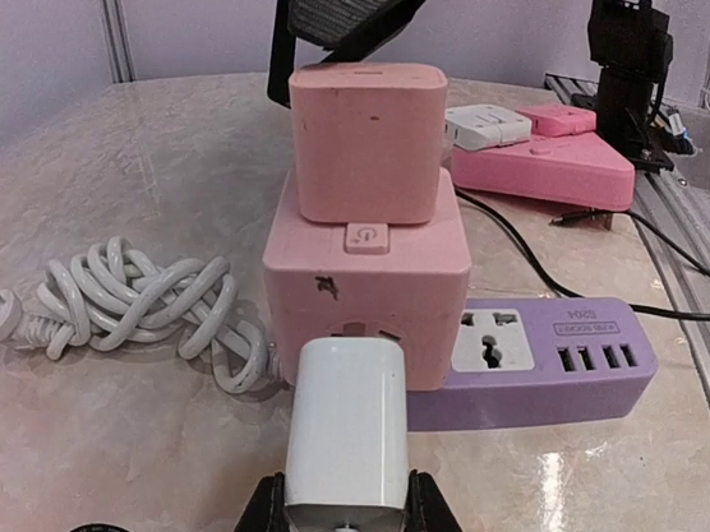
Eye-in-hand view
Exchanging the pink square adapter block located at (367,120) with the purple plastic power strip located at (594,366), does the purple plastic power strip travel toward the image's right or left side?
Left
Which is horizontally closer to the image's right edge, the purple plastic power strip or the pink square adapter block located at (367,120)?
The purple plastic power strip
